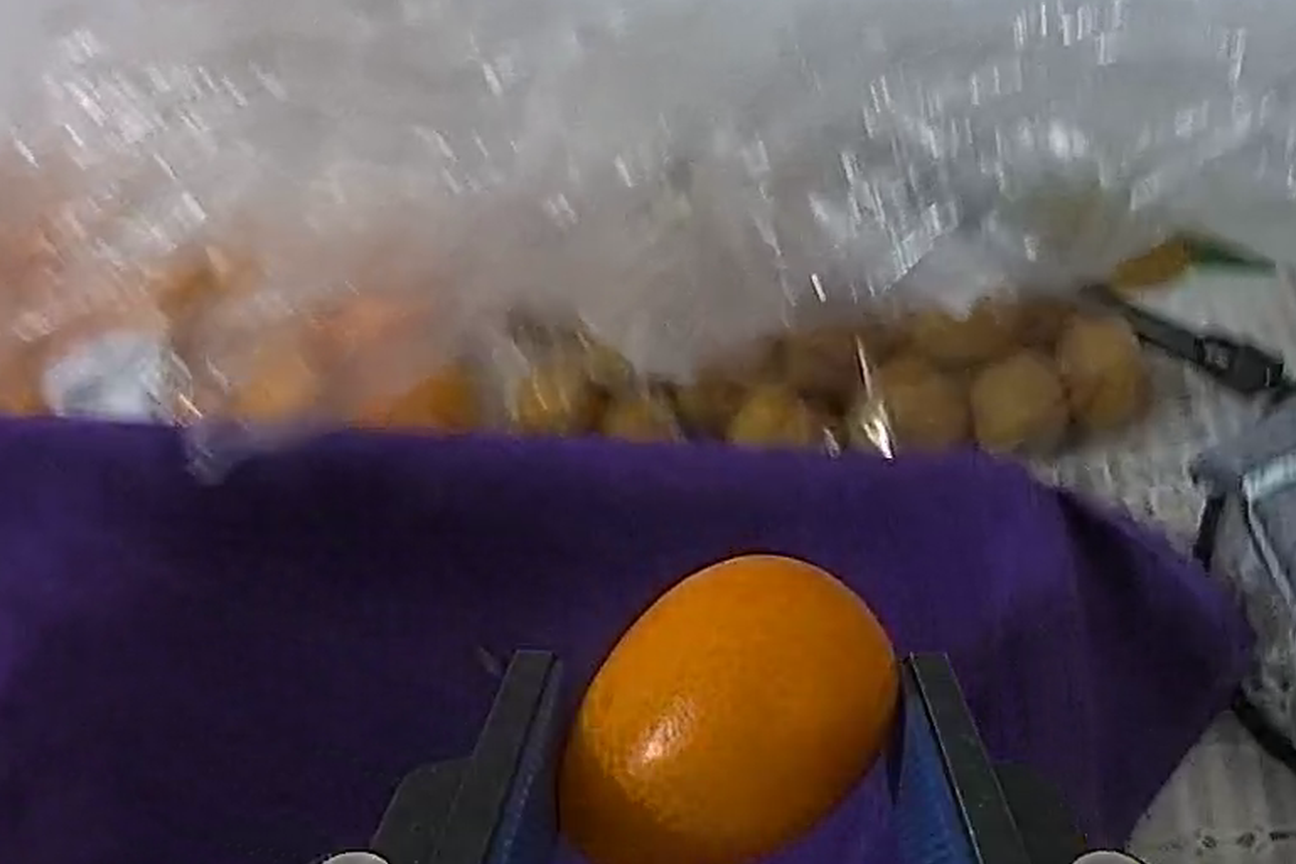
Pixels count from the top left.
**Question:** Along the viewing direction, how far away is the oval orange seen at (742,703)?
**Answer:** About 10 centimetres.

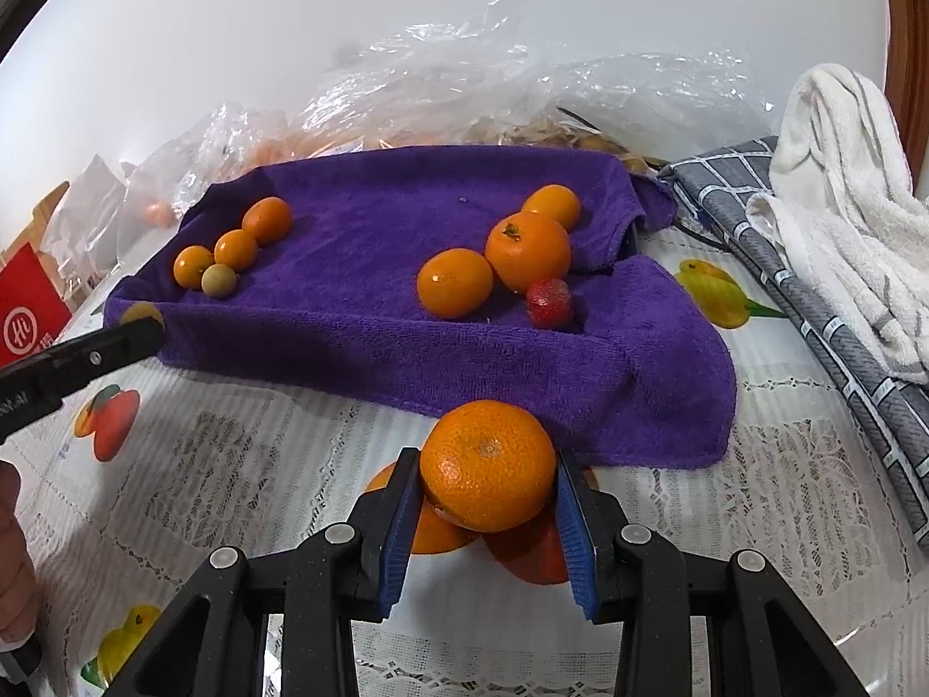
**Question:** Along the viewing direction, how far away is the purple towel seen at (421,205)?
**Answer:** About 27 centimetres.

